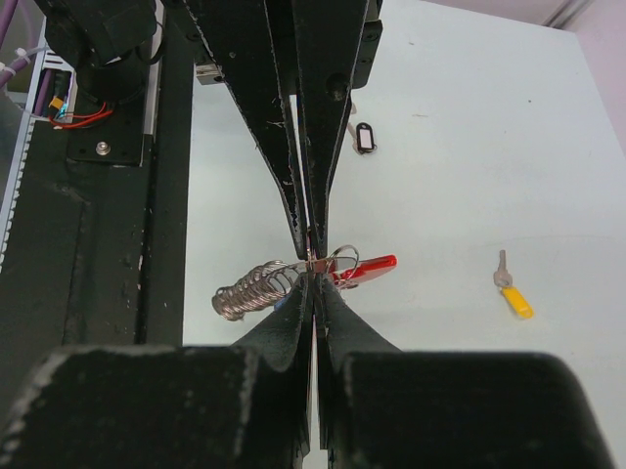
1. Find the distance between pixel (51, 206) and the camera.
0.38 m.
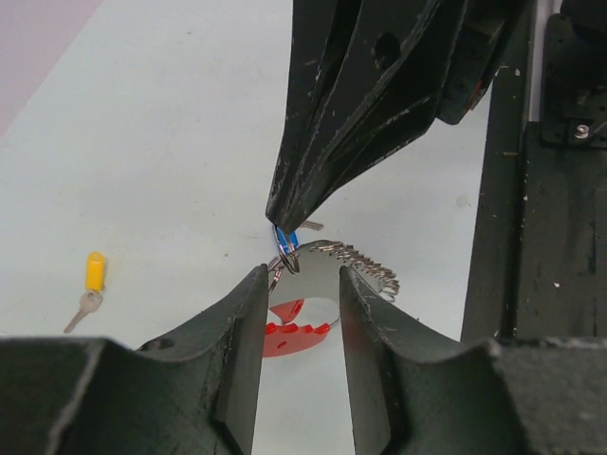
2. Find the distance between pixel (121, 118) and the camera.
0.54 m.
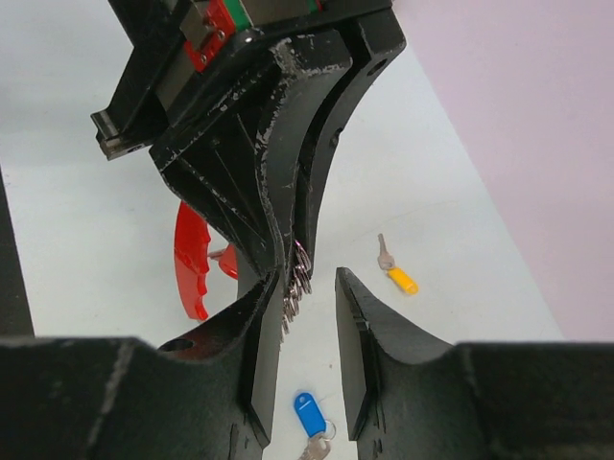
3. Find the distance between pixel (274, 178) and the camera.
0.13 m.
